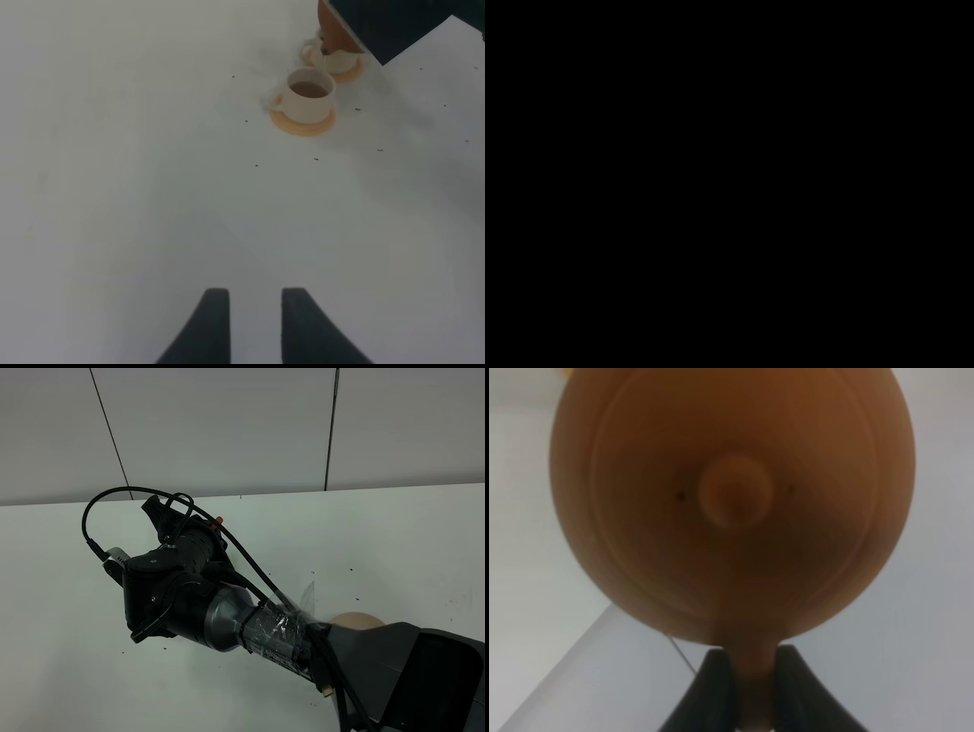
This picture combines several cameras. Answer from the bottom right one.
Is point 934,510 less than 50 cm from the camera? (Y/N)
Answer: Y
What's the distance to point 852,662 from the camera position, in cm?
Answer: ~43.3 cm
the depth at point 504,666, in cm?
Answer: ~41.0 cm
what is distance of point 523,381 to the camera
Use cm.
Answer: ~18.0 cm
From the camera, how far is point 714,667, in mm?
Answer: ~102 mm
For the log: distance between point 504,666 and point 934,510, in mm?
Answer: ~390 mm
